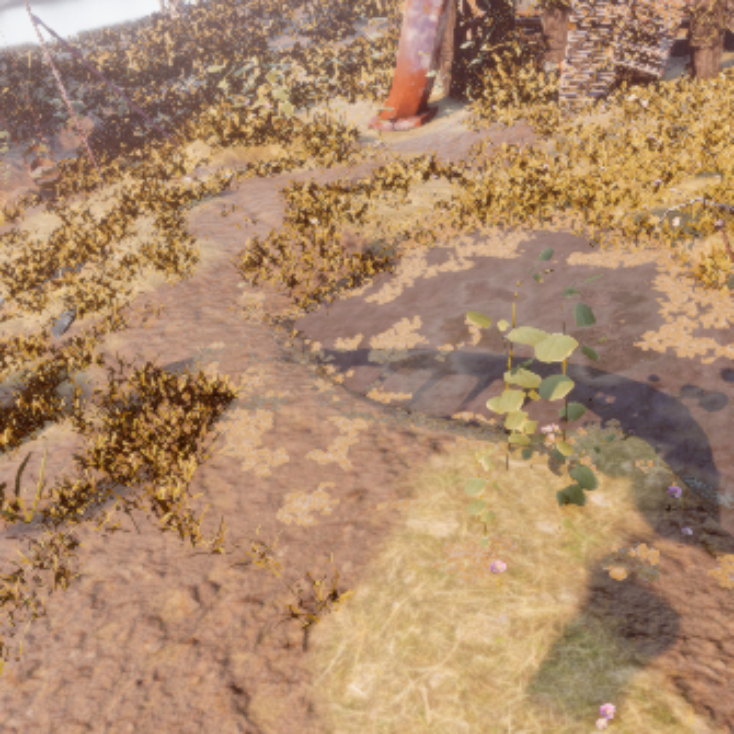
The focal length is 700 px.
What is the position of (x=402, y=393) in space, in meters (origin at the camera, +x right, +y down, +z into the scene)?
(0.66, 0.53, 12.47)

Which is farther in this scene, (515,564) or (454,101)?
(454,101)

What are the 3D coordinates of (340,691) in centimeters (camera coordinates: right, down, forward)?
(-27, 338, 694)

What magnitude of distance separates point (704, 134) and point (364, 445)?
14775mm

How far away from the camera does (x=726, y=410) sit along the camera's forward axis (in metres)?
10.3

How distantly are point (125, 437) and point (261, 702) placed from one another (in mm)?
5860

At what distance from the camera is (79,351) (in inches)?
578

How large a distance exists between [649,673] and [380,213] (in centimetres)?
1473

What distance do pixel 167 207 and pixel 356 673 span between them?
677 inches

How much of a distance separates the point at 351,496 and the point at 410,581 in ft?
6.23

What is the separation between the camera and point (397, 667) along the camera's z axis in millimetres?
7027

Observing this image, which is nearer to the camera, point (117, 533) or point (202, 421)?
point (117, 533)

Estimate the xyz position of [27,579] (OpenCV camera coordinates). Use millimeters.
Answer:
(-4487, 2883, 9439)

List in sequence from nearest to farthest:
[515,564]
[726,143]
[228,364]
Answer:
1. [515,564]
2. [228,364]
3. [726,143]

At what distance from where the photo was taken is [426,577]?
8.03 m

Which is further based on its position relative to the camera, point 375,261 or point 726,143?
point 726,143

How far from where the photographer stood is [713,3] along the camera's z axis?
76.9ft

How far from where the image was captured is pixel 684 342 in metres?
12.1

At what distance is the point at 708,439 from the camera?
9842 mm

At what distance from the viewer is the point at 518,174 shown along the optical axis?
2066 centimetres

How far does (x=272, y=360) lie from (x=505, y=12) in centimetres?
1896

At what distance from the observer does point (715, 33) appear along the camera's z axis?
928 inches

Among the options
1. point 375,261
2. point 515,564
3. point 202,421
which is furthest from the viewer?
point 375,261
